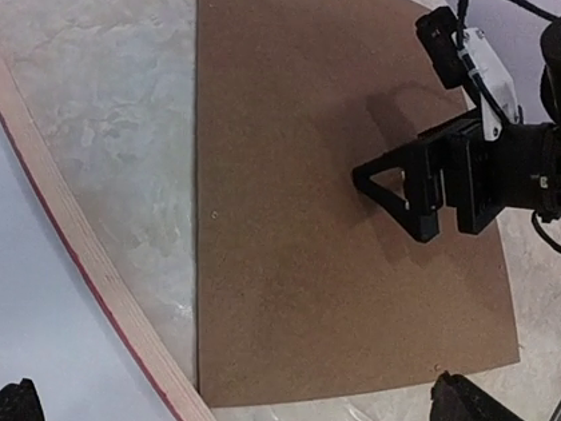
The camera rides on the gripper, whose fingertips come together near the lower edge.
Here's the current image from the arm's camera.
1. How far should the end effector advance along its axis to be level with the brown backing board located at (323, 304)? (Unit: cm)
17.0 cm or so.
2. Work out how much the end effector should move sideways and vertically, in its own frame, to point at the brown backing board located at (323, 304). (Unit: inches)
You'd move 2.5 in right and 4.7 in down.
